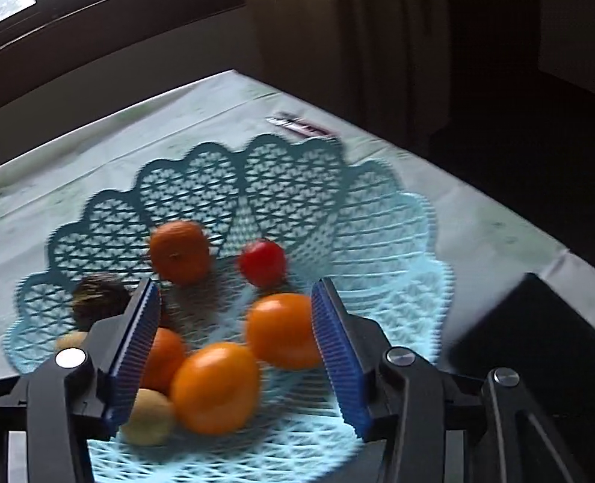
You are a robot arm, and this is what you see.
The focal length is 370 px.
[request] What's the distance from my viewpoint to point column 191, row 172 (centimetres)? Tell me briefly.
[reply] About 24 centimeters from the camera.
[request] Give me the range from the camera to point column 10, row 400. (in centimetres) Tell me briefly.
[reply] About 6 centimeters.
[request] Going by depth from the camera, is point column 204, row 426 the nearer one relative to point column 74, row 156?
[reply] yes
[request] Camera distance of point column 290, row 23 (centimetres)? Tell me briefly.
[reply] Roughly 72 centimeters.
